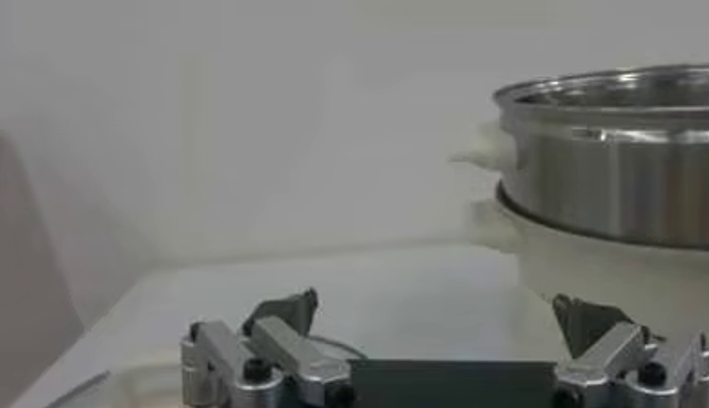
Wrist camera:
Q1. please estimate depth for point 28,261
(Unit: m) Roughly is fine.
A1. 0.84 m.

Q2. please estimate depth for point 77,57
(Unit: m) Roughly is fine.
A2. 0.75 m.

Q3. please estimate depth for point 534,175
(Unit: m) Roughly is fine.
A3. 0.38 m.

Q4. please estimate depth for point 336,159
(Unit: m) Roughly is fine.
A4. 0.77 m.

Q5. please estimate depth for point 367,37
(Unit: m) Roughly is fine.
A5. 0.72 m.

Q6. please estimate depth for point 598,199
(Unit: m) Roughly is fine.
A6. 0.34 m.

